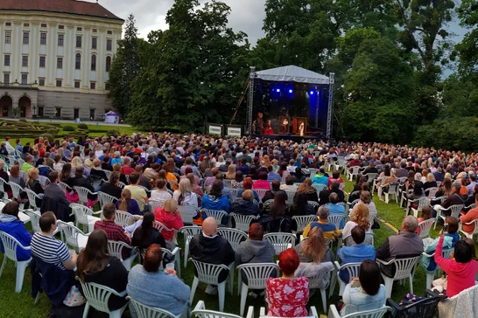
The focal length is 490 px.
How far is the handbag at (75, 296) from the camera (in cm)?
478.1
